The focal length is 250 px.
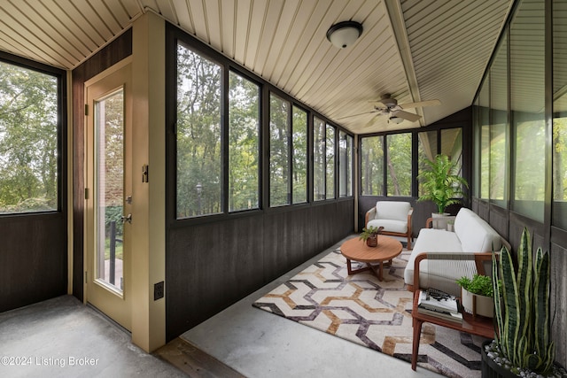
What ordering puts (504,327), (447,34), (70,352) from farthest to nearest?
(447,34) → (70,352) → (504,327)

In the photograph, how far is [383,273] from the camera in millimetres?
3393

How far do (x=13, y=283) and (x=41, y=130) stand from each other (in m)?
1.54

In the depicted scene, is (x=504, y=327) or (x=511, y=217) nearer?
(x=504, y=327)

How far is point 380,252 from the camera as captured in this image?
126 inches

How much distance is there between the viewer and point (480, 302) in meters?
1.61

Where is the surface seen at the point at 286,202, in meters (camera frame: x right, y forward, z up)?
(0.04, 3.63, -0.19)

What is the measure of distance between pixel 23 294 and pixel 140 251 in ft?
5.69

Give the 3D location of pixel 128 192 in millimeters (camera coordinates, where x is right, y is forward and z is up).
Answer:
(-1284, 2111, -29)

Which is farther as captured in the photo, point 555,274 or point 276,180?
point 276,180

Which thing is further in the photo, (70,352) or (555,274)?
(70,352)

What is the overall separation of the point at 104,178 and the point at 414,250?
3.35m

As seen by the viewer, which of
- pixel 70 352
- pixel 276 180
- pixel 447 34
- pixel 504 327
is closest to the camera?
pixel 504 327

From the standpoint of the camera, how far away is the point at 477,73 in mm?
3488

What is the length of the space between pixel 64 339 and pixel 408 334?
277 cm

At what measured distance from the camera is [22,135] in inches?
98.9

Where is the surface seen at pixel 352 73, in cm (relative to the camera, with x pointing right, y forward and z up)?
(81, 299, 135)

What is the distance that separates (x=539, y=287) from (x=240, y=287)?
235cm

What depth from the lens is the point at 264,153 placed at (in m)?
3.05

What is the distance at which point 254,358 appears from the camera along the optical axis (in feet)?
5.93

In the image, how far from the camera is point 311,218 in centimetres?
423

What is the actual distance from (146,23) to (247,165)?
1519 mm

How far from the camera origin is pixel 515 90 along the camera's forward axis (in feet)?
7.04
